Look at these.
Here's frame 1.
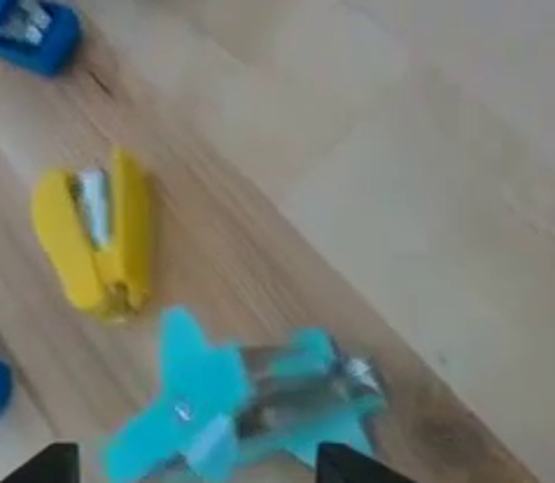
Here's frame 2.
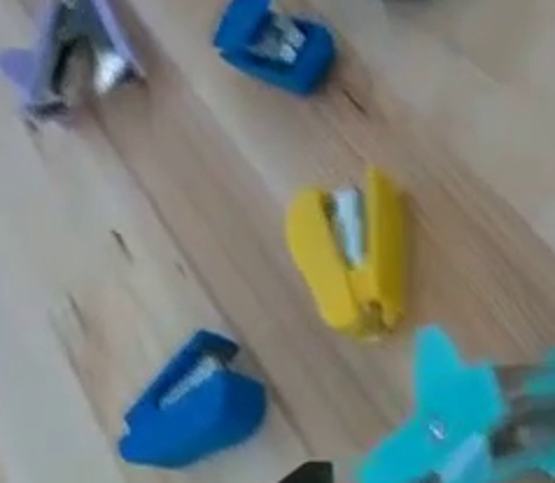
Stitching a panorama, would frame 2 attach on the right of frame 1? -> no
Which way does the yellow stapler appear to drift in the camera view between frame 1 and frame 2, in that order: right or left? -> right
